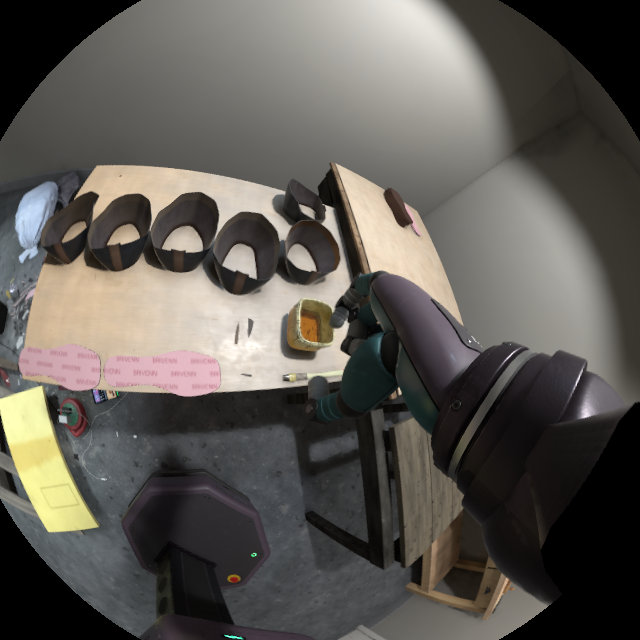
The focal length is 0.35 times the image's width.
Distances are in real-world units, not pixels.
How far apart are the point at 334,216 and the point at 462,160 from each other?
1.341 metres

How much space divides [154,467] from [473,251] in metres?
2.345

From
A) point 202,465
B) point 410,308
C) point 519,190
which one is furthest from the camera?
point 519,190

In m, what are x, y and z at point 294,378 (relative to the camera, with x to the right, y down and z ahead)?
(-0.055, 0.126, 0.462)

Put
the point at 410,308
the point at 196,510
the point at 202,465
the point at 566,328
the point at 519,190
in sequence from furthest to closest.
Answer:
the point at 519,190 > the point at 566,328 > the point at 202,465 > the point at 196,510 > the point at 410,308

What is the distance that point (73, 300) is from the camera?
0.244m

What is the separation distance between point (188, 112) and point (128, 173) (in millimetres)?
707

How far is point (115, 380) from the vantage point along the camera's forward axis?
0.876 feet

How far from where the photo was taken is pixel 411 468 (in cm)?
50.9

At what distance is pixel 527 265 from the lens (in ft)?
3.344

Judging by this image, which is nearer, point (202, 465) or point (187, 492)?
point (187, 492)

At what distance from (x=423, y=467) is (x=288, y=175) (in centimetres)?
167.5

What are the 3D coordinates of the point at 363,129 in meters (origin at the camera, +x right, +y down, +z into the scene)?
(0.257, -1.125, 0.945)

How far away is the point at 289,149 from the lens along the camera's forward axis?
3.423 ft

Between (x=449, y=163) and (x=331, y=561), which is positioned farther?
(x=449, y=163)

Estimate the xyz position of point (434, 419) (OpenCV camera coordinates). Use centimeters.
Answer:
(4.1, 3.6, 6.7)

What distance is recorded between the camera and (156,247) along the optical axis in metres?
0.338

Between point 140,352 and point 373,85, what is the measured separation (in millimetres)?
1463

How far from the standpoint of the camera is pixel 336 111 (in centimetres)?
82.3

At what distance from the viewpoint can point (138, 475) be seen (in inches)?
20.29

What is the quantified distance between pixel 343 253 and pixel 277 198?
0.291 m

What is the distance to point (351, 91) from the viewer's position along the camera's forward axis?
0.699 meters
